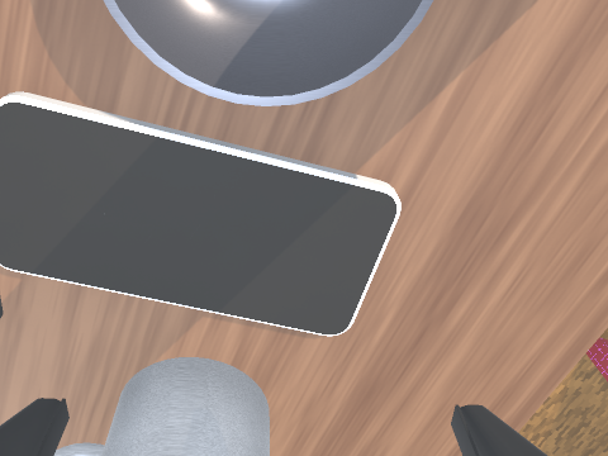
Please tell me the depth of the spot at (179, 365) as seen from the camera. Measure in inches. Answer: 9.8 inches
camera to the spot at (556, 351) distance pls
Measure in inches. Answer: 10.5 inches
How long would a straight line from the spot at (293, 233) to the phone at (181, 217) be (inches)? Answer: 1.8 inches
What depth would a depth sensor at the camera report for the phone at (181, 217) (inches)? Answer: 8.3 inches
Let me know the depth of the spot at (65, 172). Measure in inches. Answer: 7.8 inches
